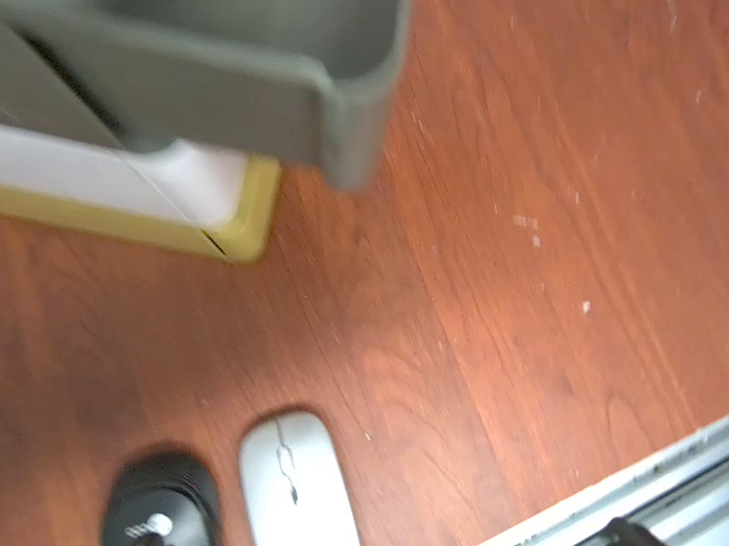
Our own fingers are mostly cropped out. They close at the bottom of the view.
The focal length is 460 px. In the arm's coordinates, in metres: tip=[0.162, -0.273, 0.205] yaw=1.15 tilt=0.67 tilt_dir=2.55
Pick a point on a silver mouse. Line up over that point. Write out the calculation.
Silver mouse: at (300, 522)
Where the gripper would land: (354, 430)
Gap right in the picture ≈ -0.030 m
Gap up in the picture ≈ -0.043 m
Picture right, in the arm's axes = (cos(yaw), sin(yaw)) = (cos(1.15), sin(1.15)) = (0.408, 0.913)
Picture up, in the arm's axes = (-sin(yaw), cos(yaw)) = (-0.913, 0.408)
Move = gap right × picture right + gap up × picture up = -0.030 × (0.408, 0.913) + (-0.043) × (-0.913, 0.408) = (0.027, -0.045) m
Target = tip + move = (0.162, -0.273) + (0.027, -0.045) = (0.189, -0.318) m
Length of the move = √(0.027² + (-0.045)²) = 0.052 m
Lined up before the move (within 0.02 m)? 0.052 ≥ 0.02, so no
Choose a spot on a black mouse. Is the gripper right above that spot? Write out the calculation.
Black mouse: at (191, 500)
Where the gripper would land: (354, 430)
Gap right in the picture ≈ -0.089 m
Gap up in the picture ≈ -0.030 m
Picture right, in the arm's axes = (cos(yaw), sin(yaw)) = (cos(1.15), sin(1.15)) = (0.408, 0.913)
Picture up, in the arm's axes = (-sin(yaw), cos(yaw)) = (-0.913, 0.408)
Move = gap right × picture right + gap up × picture up = -0.089 × (0.408, 0.913) + (-0.030) × (-0.913, 0.408) = (-0.009, -0.093) m
Target = tip + move = (0.162, -0.273) + (-0.009, -0.093) = (0.153, -0.366) m
Length of the move = √((-0.009)² + (-0.093)²) = 0.093 m
Lined up (within 0.02 m)? 0.093 ≥ 0.02, so no
